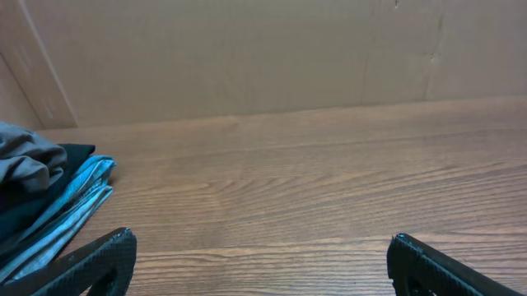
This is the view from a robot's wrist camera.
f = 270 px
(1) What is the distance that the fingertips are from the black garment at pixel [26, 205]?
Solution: 30.0 centimeters
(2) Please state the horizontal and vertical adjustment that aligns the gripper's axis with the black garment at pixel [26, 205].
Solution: Left 24.2 centimeters and down 9.9 centimeters
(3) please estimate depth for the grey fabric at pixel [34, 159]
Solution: 27.9 centimeters
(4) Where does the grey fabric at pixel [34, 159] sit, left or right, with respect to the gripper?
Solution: Left
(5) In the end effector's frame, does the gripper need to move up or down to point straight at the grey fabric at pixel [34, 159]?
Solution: Down
